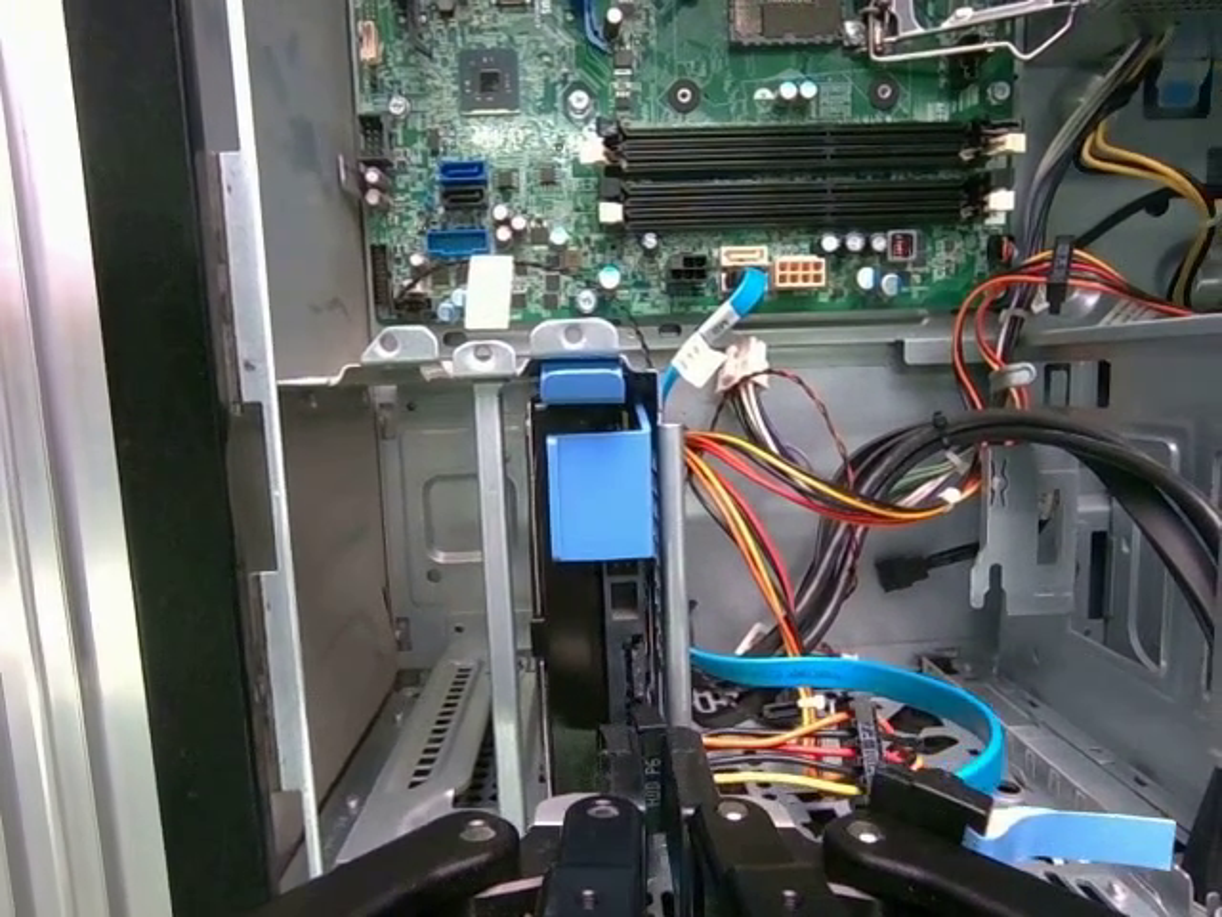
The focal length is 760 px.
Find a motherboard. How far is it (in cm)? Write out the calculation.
Location: (638, 148)
Opposite edges: (359, 162), (1009, 162)
Span in pixels = 1009 - 359 = 650 px
Actual span: about 23.7 cm
Distance = focal length * actual span / span in pixels = 760 * 23.7 / 650 = 27.7 cm
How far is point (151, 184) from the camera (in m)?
0.13
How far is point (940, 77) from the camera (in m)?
0.28
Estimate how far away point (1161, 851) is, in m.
0.11
